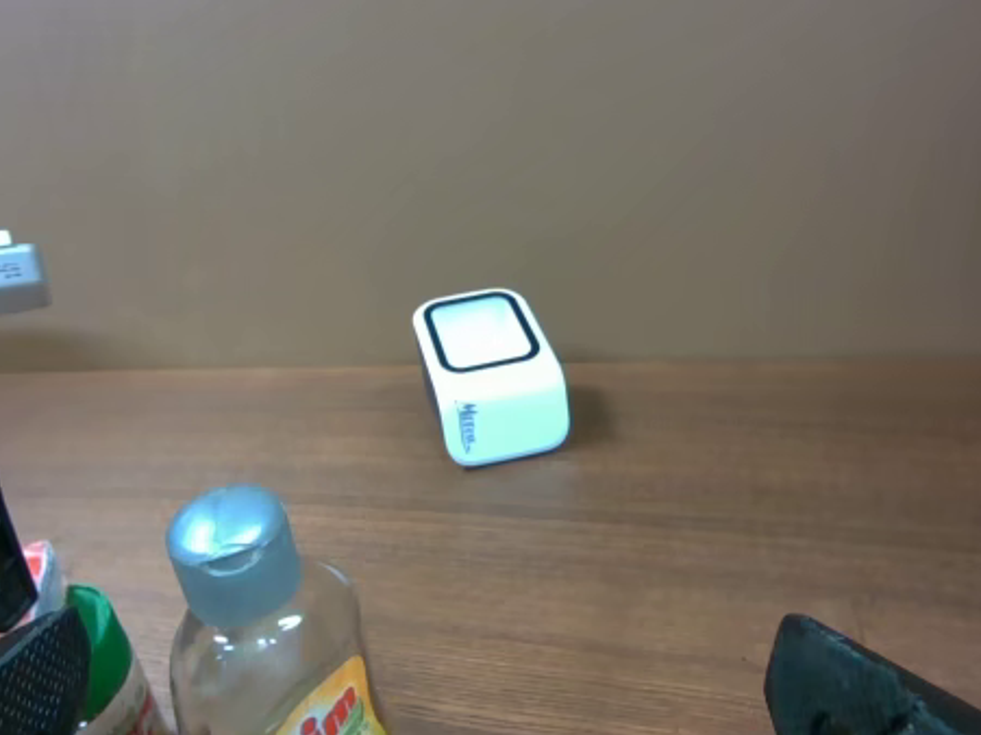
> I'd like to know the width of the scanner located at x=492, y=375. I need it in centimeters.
9.2 centimeters
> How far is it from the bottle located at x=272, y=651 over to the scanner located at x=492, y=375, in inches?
12.8 inches
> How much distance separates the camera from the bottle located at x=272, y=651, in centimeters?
18.4 centimeters
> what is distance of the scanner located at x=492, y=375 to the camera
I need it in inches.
19.2 inches
